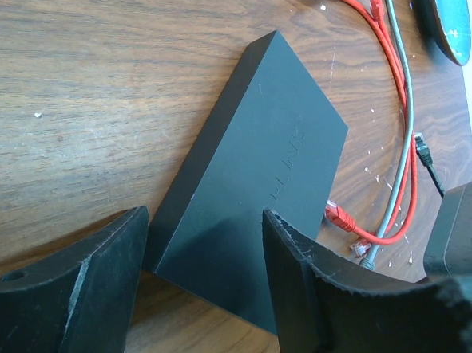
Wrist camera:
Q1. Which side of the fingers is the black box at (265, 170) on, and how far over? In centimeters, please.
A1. 3.3 to the right

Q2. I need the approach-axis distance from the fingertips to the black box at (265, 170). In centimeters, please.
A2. 3.4

